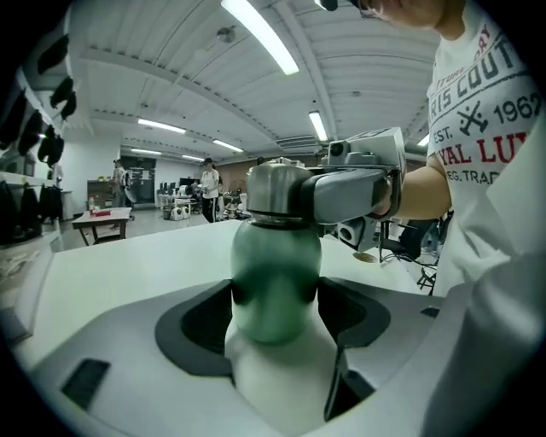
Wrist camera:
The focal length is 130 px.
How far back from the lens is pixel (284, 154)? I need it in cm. Roughly 444.3 centimeters from the viewpoint.
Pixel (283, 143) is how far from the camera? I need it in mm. It's 3916 millimeters away.
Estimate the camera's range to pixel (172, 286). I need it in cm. Its depth is about 14.0 centimeters.
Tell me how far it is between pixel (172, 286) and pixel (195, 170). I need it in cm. ~629.5 centimeters
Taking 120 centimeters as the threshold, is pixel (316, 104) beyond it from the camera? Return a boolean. true
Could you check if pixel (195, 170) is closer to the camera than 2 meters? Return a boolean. false
